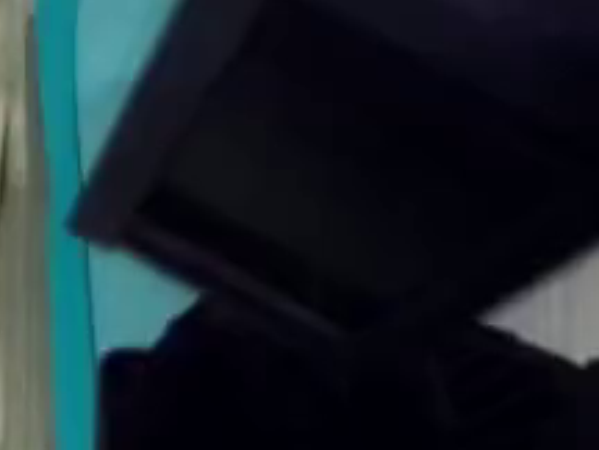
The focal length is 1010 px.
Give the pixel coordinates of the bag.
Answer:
(103, 87)

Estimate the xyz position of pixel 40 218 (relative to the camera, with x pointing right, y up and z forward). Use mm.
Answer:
(-70, 2, 268)

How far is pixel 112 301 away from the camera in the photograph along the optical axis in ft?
0.68

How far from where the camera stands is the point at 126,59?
20.8 cm

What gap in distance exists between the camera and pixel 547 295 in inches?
12.07

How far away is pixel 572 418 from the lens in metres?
0.16

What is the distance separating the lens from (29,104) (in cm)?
27.0

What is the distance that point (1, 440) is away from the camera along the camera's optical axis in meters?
0.26

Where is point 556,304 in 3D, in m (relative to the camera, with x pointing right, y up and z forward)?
(0.070, -0.022, 0.307)

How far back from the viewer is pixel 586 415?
0.16m

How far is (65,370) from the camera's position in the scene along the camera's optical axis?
0.22 meters
